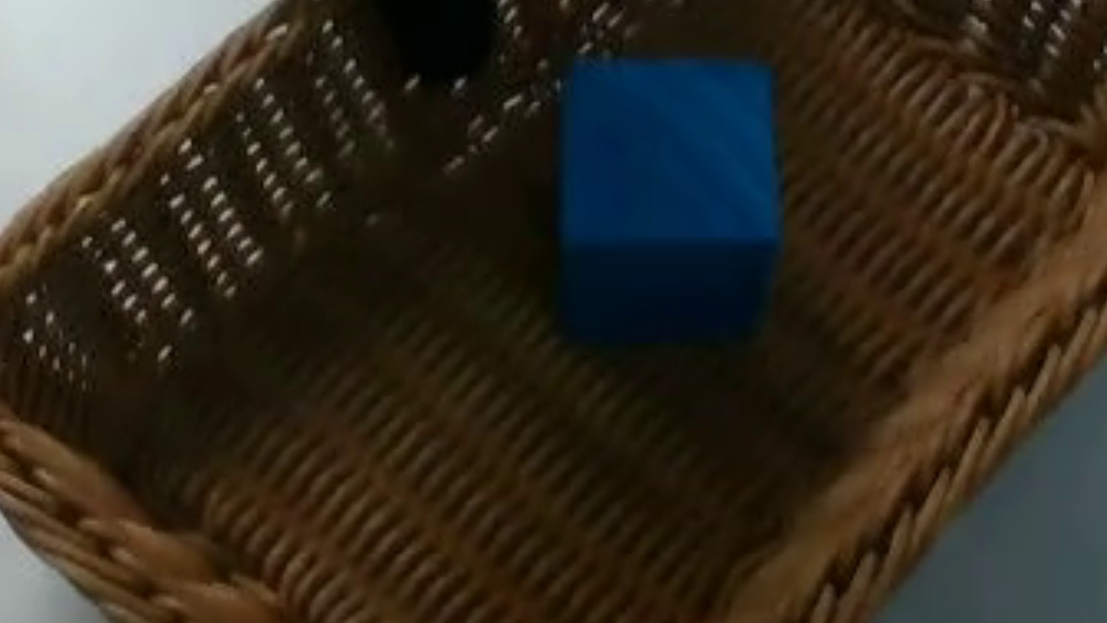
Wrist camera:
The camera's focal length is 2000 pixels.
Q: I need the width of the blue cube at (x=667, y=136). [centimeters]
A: 5.0 centimeters.
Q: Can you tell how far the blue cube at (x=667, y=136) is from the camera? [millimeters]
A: 475 millimeters.
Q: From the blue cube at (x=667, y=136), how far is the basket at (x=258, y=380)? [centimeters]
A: 12.0 centimeters.
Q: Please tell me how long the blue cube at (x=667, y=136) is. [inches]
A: 2.8 inches.
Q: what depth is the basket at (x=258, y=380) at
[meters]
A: 0.507 meters.
